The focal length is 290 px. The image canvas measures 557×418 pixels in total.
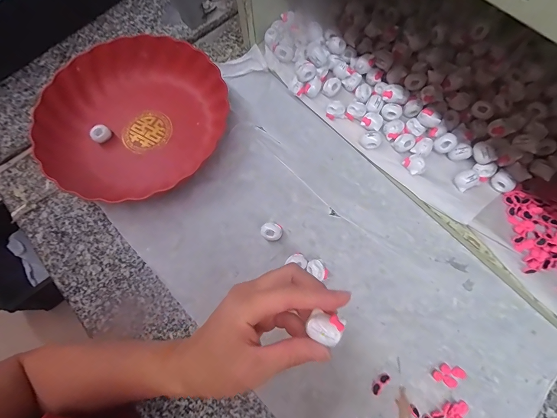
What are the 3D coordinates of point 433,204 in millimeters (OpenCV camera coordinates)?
(188, -6, 357)

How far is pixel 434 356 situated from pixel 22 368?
0.415 m

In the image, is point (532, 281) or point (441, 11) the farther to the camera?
point (441, 11)

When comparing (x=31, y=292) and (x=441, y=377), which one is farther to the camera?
(x=31, y=292)

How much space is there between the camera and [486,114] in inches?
14.20

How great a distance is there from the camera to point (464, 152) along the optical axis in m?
0.359

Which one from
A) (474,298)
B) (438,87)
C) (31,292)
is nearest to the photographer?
(474,298)

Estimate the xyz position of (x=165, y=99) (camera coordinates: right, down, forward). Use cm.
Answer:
(-16.9, -16.3, 43.7)

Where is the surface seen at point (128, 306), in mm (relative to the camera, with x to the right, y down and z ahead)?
(-177, 115, 346)

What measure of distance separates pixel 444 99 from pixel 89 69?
0.481m

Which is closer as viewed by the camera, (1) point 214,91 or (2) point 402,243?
(2) point 402,243

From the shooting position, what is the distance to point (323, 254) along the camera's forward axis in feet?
1.176

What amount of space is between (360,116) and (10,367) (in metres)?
0.462

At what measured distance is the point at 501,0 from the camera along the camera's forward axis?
0.169 meters

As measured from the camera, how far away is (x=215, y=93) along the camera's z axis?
1.330 ft

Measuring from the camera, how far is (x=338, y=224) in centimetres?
36.7

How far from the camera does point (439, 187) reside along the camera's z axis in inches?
14.39

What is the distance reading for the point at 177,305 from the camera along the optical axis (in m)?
0.344

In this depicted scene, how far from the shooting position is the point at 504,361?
317mm

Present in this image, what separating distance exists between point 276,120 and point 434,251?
26.9 cm

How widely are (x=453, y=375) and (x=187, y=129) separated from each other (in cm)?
44.1

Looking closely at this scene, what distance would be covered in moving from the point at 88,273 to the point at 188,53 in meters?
0.320

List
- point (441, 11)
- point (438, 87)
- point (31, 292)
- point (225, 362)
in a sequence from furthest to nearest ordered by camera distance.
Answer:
point (31, 292) > point (441, 11) > point (438, 87) > point (225, 362)
